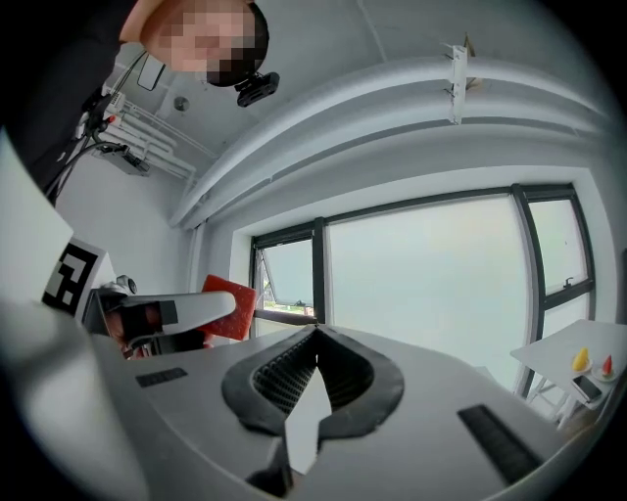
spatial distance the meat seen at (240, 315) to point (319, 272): 39.7 inches
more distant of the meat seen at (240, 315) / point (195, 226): point (195, 226)
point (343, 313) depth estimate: 42.8 inches
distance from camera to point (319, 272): 44.6 inches
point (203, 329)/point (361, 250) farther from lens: point (361, 250)
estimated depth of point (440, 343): 28.2 inches
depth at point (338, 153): 32.3 inches
